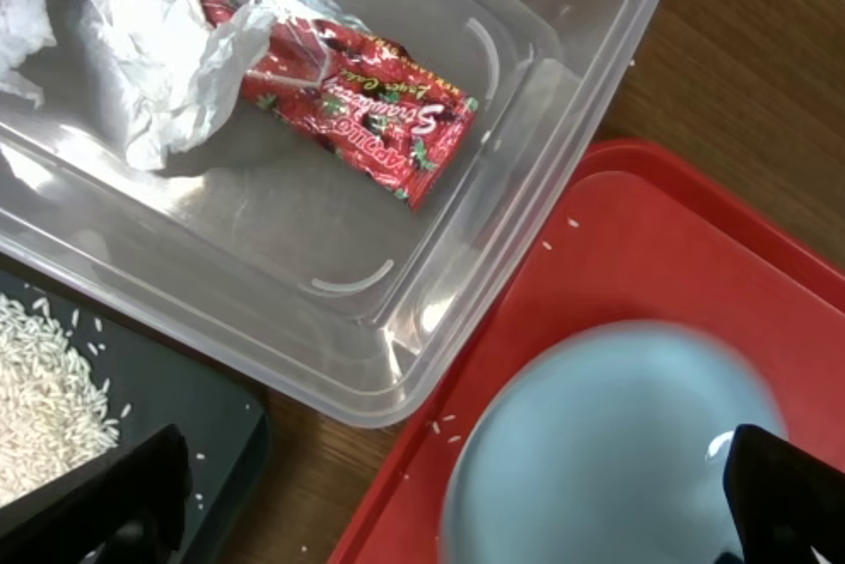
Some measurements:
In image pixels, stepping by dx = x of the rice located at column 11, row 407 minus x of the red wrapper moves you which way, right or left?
left

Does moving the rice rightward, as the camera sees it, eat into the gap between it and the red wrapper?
yes

